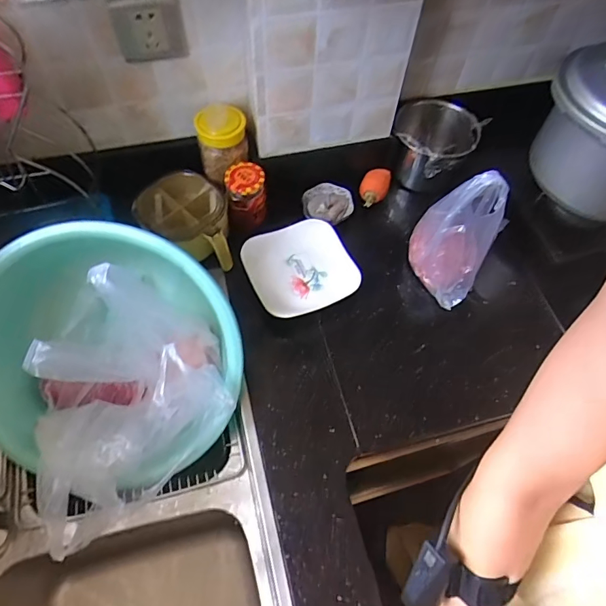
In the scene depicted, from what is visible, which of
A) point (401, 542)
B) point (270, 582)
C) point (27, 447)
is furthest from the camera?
point (401, 542)

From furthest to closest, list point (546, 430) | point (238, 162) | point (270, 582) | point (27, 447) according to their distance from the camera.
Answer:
point (238, 162) > point (27, 447) > point (270, 582) > point (546, 430)

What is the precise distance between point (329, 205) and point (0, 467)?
654mm

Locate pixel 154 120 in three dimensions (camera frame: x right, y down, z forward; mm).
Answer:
(-248, -305, 752)

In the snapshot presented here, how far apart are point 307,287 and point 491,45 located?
0.55m

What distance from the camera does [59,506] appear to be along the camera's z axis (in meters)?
0.58

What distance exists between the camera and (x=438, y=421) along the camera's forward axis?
2.202 ft

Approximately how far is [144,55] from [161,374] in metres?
0.46

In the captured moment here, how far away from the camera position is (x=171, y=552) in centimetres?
76.5

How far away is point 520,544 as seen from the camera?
402 millimetres

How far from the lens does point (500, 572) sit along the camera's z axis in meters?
0.41

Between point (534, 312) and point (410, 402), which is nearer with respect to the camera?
point (410, 402)

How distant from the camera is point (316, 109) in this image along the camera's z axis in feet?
2.45

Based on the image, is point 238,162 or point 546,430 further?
point 238,162

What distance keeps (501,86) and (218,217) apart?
0.65 metres

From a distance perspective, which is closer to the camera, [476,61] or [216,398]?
[216,398]

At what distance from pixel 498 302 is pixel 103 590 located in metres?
0.81

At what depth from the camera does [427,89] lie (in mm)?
863

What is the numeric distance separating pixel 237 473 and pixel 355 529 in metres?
0.18

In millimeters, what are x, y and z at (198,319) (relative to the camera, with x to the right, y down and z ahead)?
(-161, 25, 694)

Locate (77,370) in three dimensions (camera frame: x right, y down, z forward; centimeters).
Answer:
(-27.6, 8.2, 55.3)

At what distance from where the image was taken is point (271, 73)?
2.210ft

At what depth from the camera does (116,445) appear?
601 millimetres
